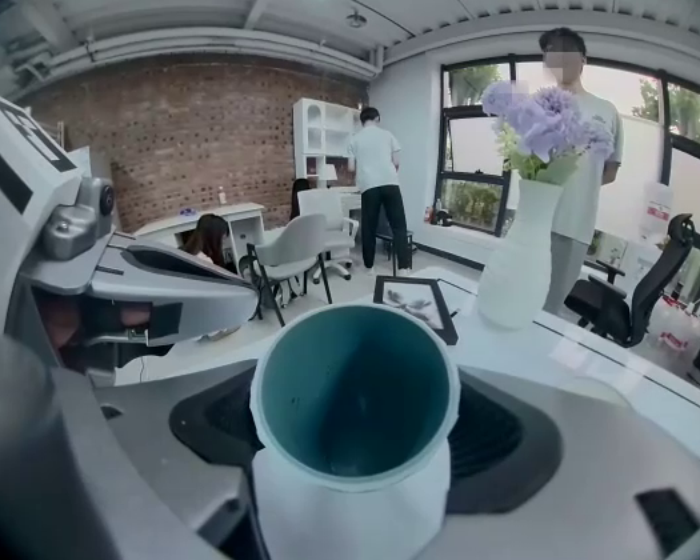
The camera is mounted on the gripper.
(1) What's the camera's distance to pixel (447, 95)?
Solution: About 1.83 m from the camera.
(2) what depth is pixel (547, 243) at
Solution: Its depth is about 0.19 m.
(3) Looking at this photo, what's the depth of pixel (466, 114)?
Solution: Around 1.77 m.
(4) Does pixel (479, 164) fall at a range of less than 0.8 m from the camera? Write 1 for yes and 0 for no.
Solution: 0
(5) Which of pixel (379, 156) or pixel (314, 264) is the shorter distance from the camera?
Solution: It looks like pixel (314, 264) is nearer.
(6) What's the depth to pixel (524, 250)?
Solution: Looks like 0.20 m.
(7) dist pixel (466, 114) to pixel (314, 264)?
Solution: Best guess: 2.56 m.
